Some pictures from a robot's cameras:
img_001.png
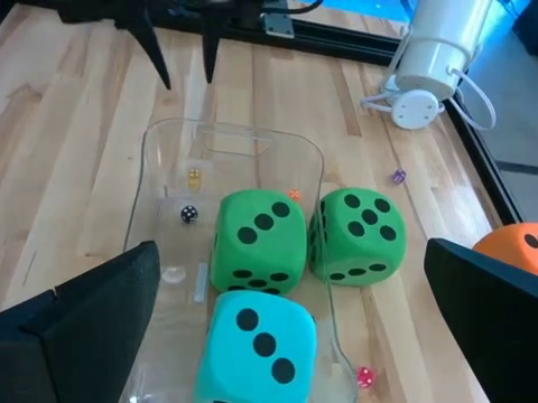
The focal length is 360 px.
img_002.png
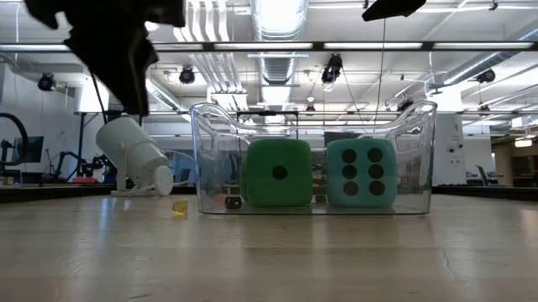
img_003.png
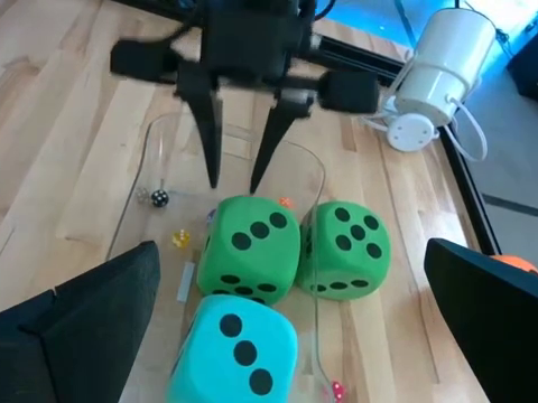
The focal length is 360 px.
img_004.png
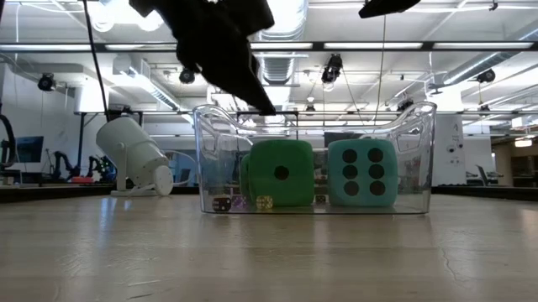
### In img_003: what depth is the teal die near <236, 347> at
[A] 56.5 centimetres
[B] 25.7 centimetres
[B] 25.7 centimetres

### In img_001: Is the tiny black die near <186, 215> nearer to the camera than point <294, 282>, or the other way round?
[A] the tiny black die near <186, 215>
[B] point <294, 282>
[B] point <294, 282>

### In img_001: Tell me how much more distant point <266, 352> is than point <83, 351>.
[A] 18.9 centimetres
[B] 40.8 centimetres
[A] 18.9 centimetres

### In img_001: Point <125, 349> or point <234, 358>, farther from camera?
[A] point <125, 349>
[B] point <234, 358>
[B] point <234, 358>

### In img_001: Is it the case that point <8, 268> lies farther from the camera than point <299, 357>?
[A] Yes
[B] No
[A] Yes

